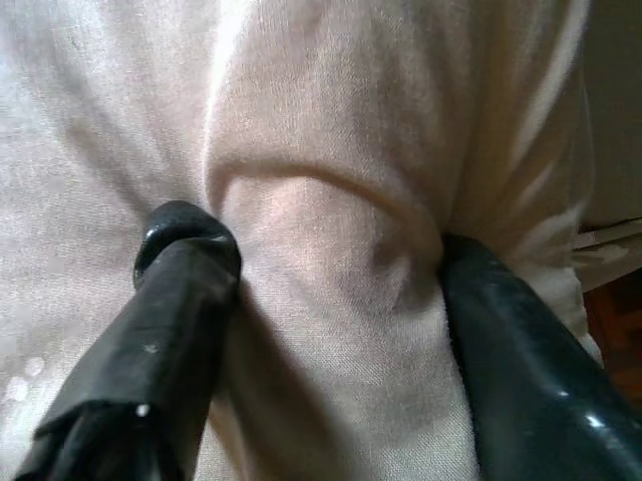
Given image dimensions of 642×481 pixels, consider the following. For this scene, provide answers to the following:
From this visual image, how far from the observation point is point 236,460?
7.9 centimetres

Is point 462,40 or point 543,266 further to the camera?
point 543,266

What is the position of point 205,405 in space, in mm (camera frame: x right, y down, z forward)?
(-19, 27, 65)

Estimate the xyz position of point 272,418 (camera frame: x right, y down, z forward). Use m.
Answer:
(-0.010, 0.035, 0.078)

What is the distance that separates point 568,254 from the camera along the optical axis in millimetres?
112

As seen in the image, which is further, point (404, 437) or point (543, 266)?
point (543, 266)

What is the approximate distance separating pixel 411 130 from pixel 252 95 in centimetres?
3.0

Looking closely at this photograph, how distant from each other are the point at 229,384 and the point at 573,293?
9.5cm

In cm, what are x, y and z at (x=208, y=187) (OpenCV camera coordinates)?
(-2.5, -1.1, 8.5)

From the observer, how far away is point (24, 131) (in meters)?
0.088

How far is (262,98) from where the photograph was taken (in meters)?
0.072

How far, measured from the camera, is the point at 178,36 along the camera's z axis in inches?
3.18

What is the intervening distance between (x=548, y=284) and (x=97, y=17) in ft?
0.418

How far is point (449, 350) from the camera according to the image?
0.079 m

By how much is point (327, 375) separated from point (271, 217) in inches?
1.29

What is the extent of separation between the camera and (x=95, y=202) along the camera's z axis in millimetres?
92

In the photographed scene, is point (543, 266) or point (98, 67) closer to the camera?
point (98, 67)

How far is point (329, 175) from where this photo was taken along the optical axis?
2.85 inches

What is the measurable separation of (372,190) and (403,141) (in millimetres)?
11

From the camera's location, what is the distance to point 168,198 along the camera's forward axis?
9.3cm

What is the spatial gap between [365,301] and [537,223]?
0.058 metres
